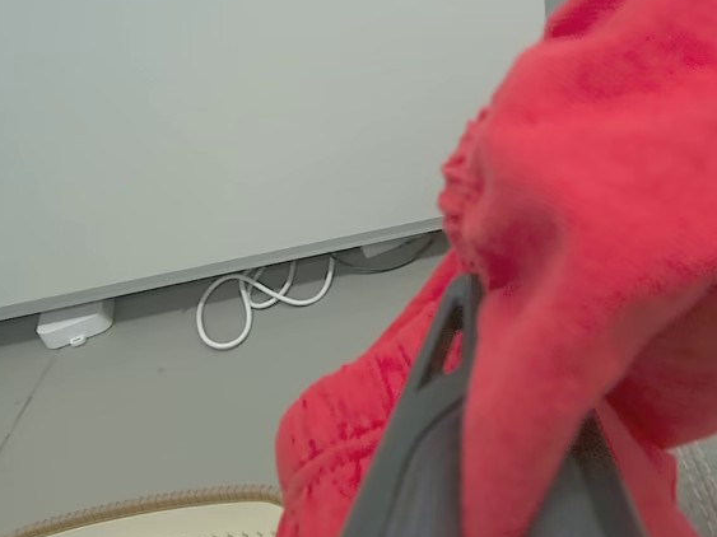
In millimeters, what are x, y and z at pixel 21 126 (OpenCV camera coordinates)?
(-375, -161, 786)

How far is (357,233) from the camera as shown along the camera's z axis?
0.869 metres

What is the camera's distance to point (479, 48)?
2.309ft

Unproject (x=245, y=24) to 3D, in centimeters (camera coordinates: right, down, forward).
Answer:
(-11.9, -26.2, 70.1)

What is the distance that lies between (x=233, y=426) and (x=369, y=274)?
11.15 inches

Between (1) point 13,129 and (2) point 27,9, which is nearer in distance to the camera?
(2) point 27,9

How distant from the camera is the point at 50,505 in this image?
2.469 feet

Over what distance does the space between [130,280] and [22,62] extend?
304 mm

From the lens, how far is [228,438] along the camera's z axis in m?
0.760

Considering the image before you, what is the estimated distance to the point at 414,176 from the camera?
812 mm

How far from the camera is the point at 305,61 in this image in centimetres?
72.4

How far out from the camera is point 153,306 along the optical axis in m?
1.000

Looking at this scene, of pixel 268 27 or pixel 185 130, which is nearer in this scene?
pixel 268 27

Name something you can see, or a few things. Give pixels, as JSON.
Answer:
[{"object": "shorts", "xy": [707, 127]}]

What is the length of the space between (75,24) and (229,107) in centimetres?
16.7

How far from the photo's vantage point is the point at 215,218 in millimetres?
857

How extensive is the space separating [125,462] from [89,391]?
15.2 centimetres
